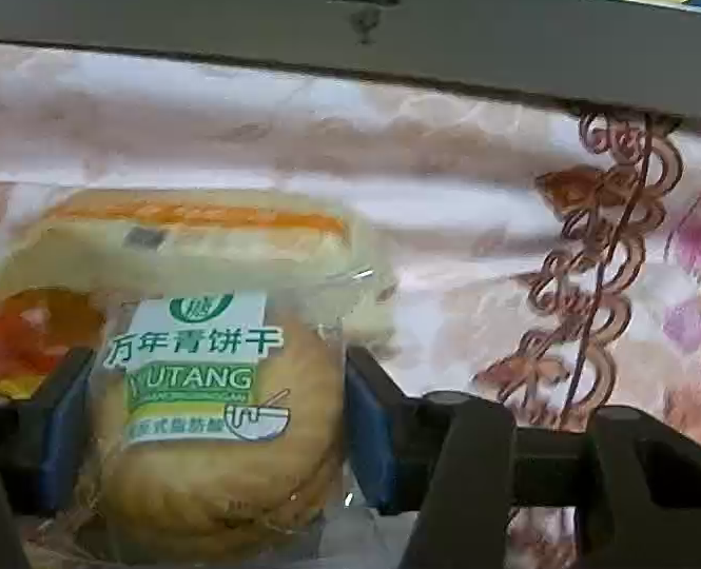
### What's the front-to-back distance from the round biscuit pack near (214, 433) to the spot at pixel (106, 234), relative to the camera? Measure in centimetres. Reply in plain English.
The spot at pixel (106, 234) is farther by 11.3 centimetres.

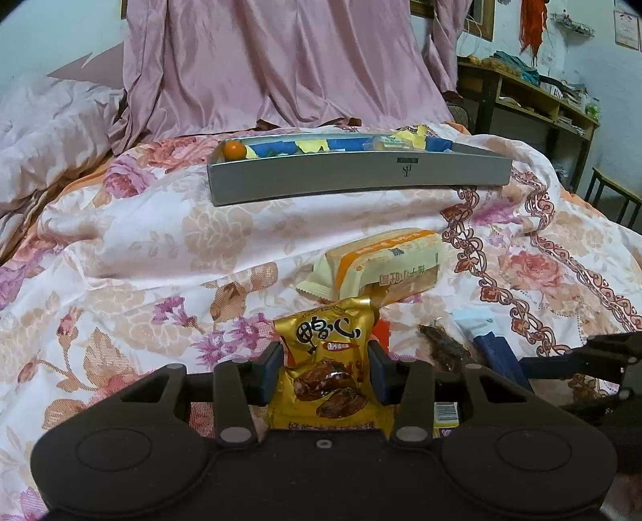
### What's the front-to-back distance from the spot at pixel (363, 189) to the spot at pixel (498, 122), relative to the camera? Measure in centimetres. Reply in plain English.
The spot at pixel (498, 122) is farther by 98.5 centimetres.

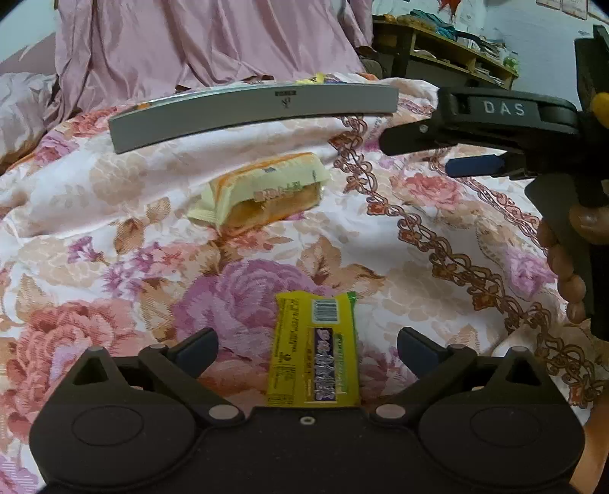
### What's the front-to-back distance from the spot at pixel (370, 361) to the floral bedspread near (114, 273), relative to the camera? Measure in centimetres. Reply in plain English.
The floral bedspread near (114, 273) is farther by 3.9 centimetres.

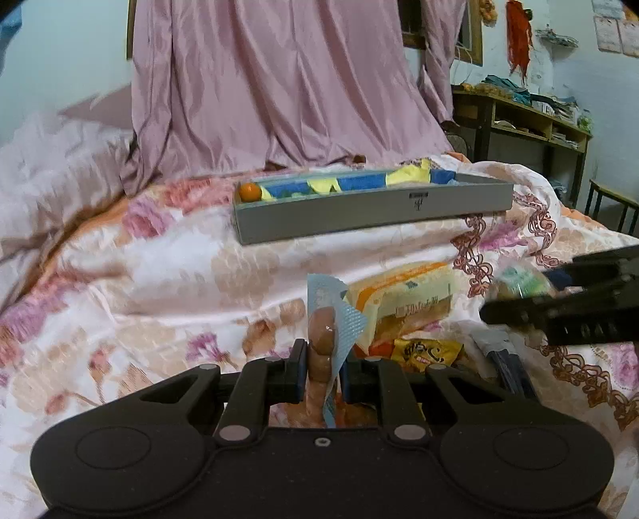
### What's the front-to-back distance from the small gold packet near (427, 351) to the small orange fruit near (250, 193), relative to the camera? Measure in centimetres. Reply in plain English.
The small orange fruit near (250, 193) is farther by 21.7 centimetres.

